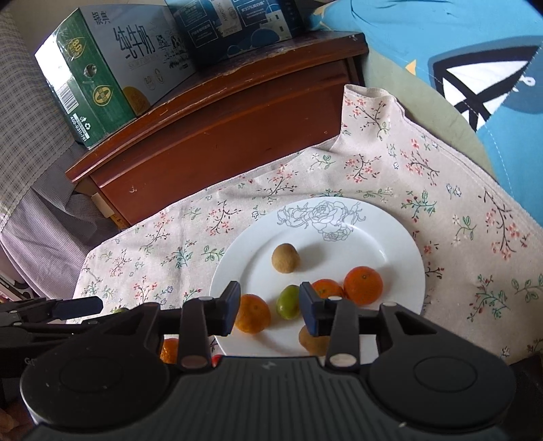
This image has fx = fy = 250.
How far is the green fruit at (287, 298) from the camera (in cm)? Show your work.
True span ≈ 2.8 cm
Endpoints: (287, 286), (288, 319)
Span in pixels = √((288 - 287)² + (319 - 286)²) = 33 px
Distance = focal length × true span / span in pixels = 250 × 2.8 / 33 = 21.2 cm
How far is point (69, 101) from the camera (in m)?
0.242
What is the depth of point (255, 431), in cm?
3.5
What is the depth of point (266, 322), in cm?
20.1
